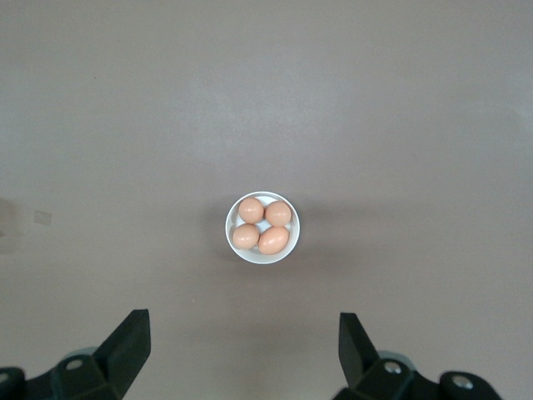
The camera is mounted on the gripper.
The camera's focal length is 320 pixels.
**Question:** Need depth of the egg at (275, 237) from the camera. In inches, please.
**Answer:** Around 20.3in.

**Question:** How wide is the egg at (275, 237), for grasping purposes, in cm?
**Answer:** Maybe 4.6cm.

